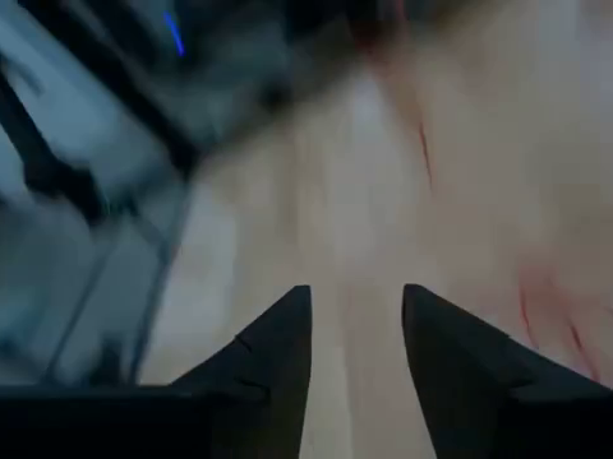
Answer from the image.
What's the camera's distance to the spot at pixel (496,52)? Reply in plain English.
Measured from the camera, the spot at pixel (496,52) is 46.6 centimetres away.
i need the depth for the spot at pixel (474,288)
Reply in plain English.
The spot at pixel (474,288) lies at roughly 28.9 centimetres from the camera.
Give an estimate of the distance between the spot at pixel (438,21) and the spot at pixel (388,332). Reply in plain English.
The actual distance between the spot at pixel (438,21) and the spot at pixel (388,332) is close to 48.3 centimetres.
